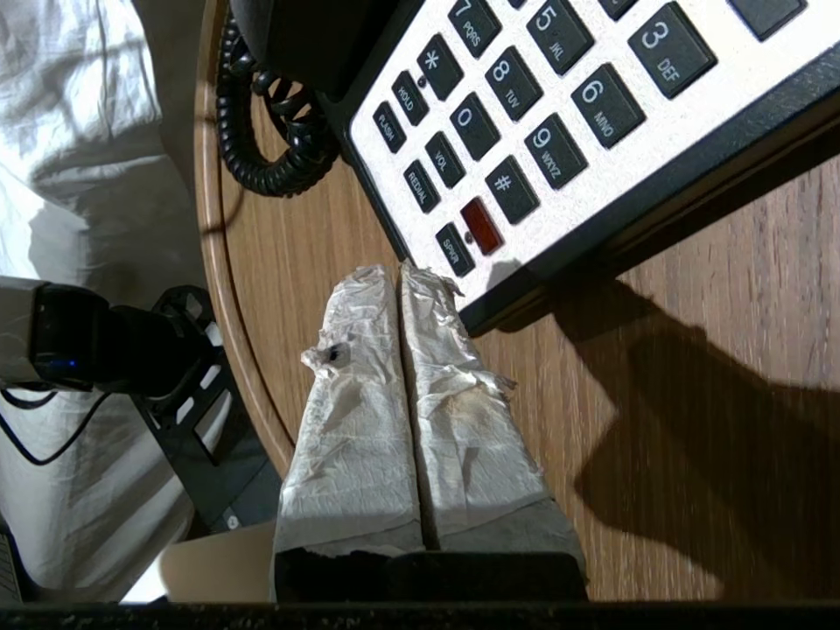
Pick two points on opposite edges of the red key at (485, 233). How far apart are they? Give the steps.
True size ≈ 1.5 cm
Edges: (468, 203), (495, 250)
Apparent size = √((495 − 468)² + (250 − 203)²) = 54 px
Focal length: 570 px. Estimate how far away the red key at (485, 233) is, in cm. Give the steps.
Distance = focal length × true size / apparent size = 570 × 1.5 / 54 = 15.8 cm
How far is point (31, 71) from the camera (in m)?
0.442
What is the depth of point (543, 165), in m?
0.133
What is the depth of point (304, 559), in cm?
6.9
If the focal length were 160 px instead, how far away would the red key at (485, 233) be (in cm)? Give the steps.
Distance = focal length × true size / apparent size = 160 × 1.5 / 54 = 4.4 cm
